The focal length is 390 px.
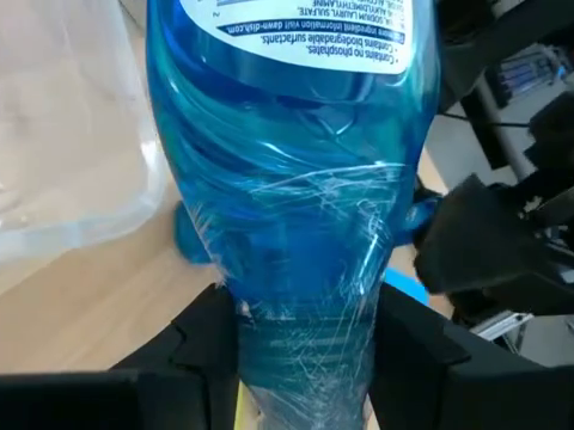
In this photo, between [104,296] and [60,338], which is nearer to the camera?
[60,338]

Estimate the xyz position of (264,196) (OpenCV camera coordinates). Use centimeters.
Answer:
(-0.4, -0.4, 7.4)

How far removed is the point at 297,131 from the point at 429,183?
67.9cm

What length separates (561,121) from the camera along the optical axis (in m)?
0.18

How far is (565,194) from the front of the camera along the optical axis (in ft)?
0.54

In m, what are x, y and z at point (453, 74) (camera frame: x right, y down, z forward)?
(0.205, -0.174, 0.496)

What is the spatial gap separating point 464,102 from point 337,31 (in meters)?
0.90

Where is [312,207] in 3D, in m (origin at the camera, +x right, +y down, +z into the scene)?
(0.005, -0.001, 0.074)

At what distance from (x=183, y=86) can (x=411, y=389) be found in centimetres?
7.0

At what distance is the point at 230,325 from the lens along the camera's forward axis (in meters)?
0.08

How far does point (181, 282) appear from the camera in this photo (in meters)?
0.35

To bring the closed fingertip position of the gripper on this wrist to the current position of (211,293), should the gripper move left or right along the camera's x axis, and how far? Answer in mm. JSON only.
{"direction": "left", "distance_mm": 19}

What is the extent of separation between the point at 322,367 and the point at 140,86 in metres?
0.36

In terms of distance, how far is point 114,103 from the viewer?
1.139 feet

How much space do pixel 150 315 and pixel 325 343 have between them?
0.911 feet

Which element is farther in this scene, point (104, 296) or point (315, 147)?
point (104, 296)

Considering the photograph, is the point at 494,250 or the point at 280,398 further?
the point at 494,250

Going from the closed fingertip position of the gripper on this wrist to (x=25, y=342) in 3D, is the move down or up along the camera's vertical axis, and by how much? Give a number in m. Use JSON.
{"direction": "down", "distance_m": 0.070}

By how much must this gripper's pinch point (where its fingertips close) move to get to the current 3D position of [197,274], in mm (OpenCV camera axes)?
(-86, 36, 251)

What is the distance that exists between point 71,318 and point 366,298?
0.904 feet

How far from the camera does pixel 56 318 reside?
0.894ft

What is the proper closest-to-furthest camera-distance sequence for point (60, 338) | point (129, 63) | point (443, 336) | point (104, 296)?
1. point (443, 336)
2. point (60, 338)
3. point (104, 296)
4. point (129, 63)

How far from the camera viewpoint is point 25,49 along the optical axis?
0.30 metres

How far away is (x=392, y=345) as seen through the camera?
77 mm

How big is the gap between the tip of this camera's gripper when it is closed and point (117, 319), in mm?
245

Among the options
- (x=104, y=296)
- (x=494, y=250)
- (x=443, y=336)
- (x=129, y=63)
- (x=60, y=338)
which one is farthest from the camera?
(x=129, y=63)

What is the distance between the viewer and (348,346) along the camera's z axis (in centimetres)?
8.2
